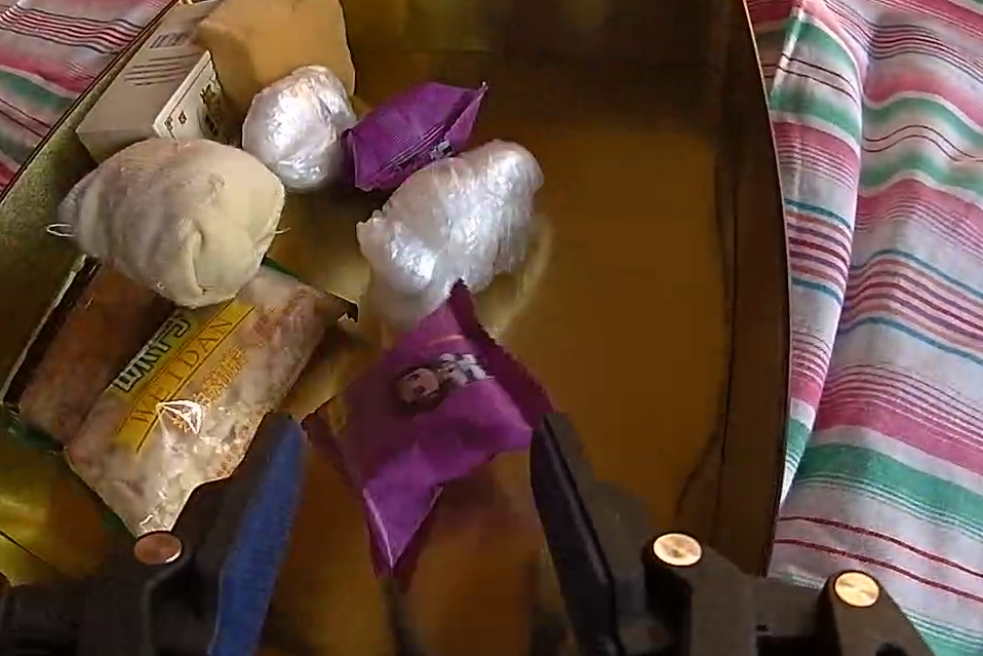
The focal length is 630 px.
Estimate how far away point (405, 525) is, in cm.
15.1
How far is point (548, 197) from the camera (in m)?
0.23
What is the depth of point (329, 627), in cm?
15.5
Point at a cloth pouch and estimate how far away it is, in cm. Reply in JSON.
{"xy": [173, 227], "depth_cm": 17.0}
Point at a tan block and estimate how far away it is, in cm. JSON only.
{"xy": [281, 32], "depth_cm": 24.2}
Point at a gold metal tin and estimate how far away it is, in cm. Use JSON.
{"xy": [758, 119], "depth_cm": 17.1}
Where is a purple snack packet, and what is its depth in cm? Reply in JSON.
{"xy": [435, 422], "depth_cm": 14.9}
